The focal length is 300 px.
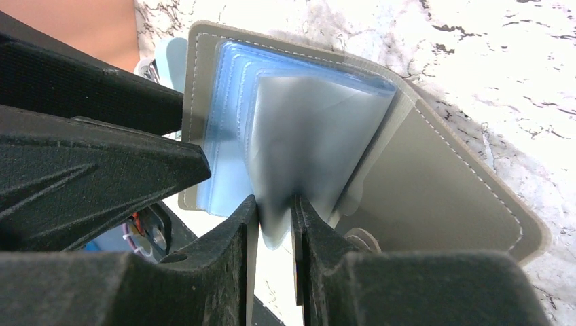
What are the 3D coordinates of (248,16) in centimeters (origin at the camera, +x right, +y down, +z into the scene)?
(-2.2, -8.1, 15.9)

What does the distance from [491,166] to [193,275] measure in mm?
109

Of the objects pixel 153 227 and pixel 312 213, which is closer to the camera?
pixel 312 213

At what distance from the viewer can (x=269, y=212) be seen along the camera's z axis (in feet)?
0.435

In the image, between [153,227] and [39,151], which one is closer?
[39,151]

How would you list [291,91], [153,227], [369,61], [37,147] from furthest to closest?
1. [153,227]
2. [369,61]
3. [291,91]
4. [37,147]

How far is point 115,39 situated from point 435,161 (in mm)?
255

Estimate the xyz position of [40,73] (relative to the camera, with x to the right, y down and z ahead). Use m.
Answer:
(-0.088, -0.032, 0.102)

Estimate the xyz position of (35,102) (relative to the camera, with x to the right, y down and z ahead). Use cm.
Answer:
(-9.4, -2.3, 10.8)

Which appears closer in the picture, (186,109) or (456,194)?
(456,194)

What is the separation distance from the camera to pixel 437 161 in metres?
0.100

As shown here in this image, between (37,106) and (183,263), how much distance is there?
0.368 feet

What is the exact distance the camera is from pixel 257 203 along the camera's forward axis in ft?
0.428

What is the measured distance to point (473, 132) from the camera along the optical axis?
0.351 feet

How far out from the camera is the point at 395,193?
0.115 m

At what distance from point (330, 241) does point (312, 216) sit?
2.5 cm

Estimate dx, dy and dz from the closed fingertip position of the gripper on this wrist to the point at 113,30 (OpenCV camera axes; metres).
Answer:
(-0.134, -0.126, 0.082)

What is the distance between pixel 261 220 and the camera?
0.135m

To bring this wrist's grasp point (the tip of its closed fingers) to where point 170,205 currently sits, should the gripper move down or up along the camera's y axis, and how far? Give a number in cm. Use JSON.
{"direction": "down", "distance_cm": 2.5}

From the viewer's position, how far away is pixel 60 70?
10.4 cm

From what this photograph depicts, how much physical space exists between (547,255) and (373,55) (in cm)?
9.9

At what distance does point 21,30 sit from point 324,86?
0.347ft

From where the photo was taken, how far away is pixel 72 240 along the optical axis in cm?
9.9

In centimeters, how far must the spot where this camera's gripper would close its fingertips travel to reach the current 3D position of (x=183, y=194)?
4.9

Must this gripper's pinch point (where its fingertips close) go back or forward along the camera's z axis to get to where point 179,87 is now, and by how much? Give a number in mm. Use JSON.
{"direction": "forward", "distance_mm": 43}

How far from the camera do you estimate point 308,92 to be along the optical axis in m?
0.102

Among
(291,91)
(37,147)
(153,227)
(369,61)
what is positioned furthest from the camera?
(153,227)
